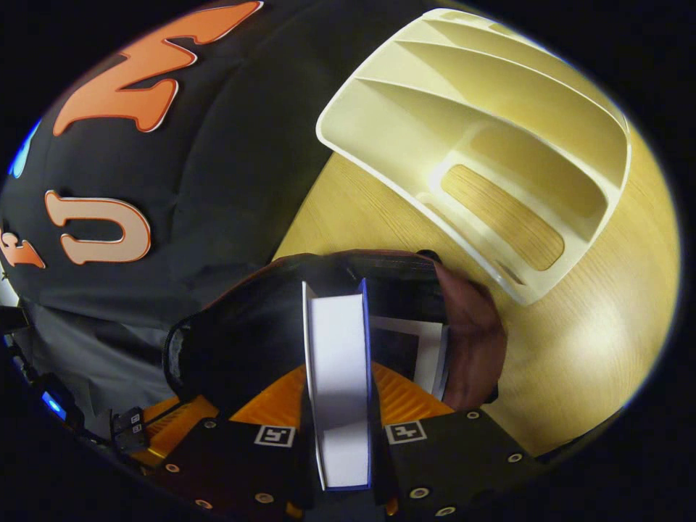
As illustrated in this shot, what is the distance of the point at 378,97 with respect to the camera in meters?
0.17

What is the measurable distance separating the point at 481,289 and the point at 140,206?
576 mm

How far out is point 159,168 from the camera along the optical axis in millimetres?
280

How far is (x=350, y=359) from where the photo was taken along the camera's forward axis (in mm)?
118

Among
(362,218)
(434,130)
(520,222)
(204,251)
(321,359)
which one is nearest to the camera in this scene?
(321,359)

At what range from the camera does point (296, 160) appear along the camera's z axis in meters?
0.45

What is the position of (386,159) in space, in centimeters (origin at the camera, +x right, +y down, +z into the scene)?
(4.3, -12.6, 23.1)

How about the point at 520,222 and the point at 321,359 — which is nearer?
the point at 321,359

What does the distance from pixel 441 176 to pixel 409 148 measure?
0.06 m

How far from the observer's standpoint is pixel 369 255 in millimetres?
254

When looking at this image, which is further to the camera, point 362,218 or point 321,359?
point 362,218

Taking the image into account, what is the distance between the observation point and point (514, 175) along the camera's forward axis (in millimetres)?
196

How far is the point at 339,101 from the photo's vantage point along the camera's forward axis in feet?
0.55

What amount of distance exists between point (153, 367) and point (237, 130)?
0.88 m

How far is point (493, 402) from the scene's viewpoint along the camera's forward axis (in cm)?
18.2

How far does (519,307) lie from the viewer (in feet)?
0.63

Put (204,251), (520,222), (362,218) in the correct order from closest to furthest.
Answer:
(520,222)
(362,218)
(204,251)

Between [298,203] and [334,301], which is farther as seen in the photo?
[298,203]

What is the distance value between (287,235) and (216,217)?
20.8 cm

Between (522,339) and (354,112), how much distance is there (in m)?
0.31

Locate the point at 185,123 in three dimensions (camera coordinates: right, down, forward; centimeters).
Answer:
(-26.2, -26.6, 24.8)

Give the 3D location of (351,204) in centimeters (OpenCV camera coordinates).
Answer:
(0.7, -12.0, 42.7)

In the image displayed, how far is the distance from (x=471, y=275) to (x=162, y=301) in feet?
2.20
